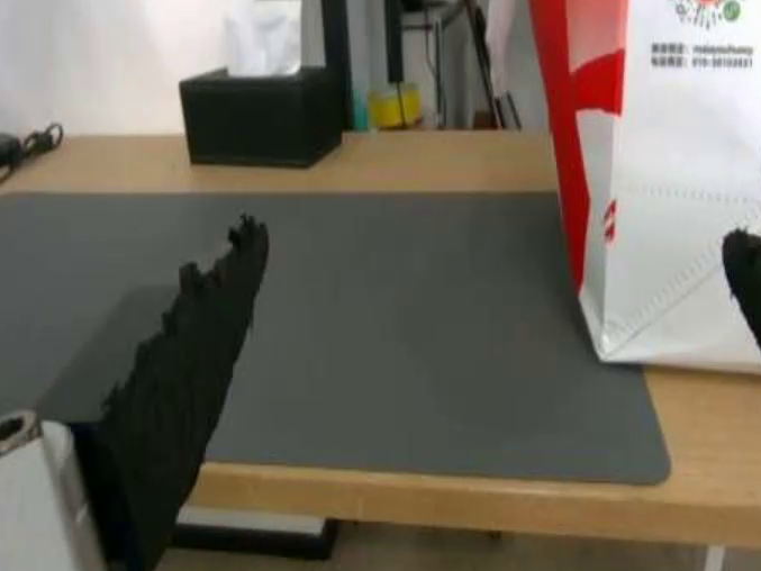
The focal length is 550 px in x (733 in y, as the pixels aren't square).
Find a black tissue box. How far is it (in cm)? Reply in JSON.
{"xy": [244, 120], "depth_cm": 78.1}
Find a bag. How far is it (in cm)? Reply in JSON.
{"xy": [758, 8], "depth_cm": 31.9}
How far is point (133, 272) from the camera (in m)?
0.544
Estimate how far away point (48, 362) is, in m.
0.432
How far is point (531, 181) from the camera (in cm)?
70.0
